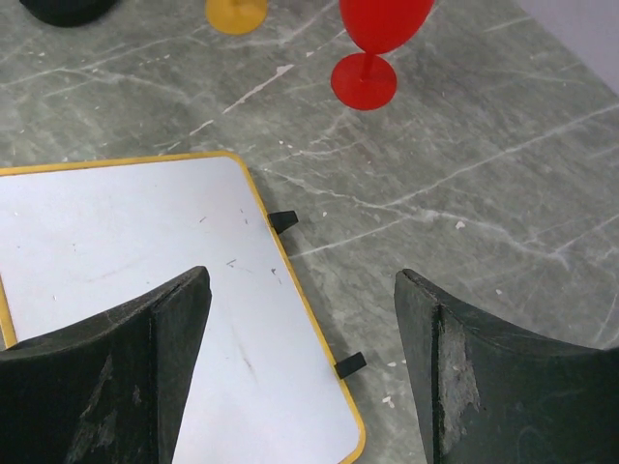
**Would the small whiteboard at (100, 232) remain out ahead of the end effector after it moves 20 cm forward? Yes or no?**
no

**In which lateral direction, left or right, does the small whiteboard sit relative to the gripper?**
left

